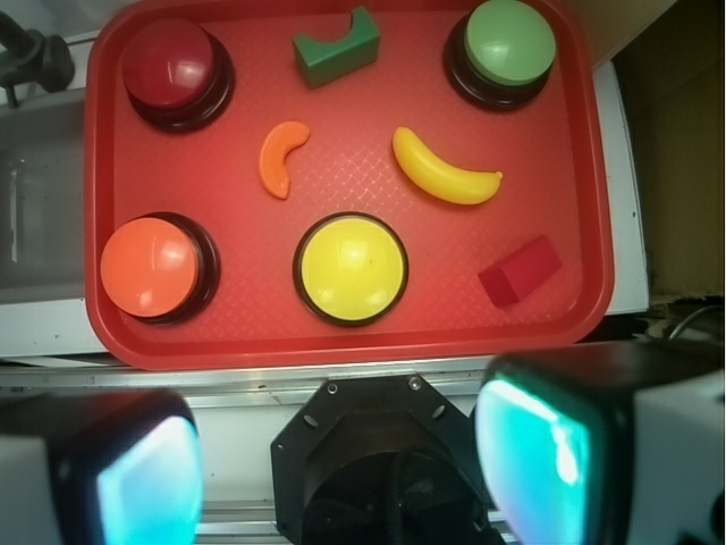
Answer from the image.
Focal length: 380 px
Give me the depth of the yellow button at <349, 269>. Report lengths in centimeters. Answer: Approx. 27.5cm
what depth is the surface at <629, 268> at
Report lengths in centimeters. Answer: Approx. 31.0cm
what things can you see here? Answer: there's a red tray holding four round buttons, a toy banana, a green block with a curved cutout, a red block and a curved orange piece, with parts of a black gripper in front.
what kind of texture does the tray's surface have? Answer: a fine crisscross texture
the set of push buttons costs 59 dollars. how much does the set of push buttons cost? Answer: the set of push buttons costs 59 dollars.
Let me check the distance from the yellow button at <349, 269> to the point at <281, 157>. Report lengths in centimeters. Answer: Approx. 10.9cm
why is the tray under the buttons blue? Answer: the tray is actually red, not blue.
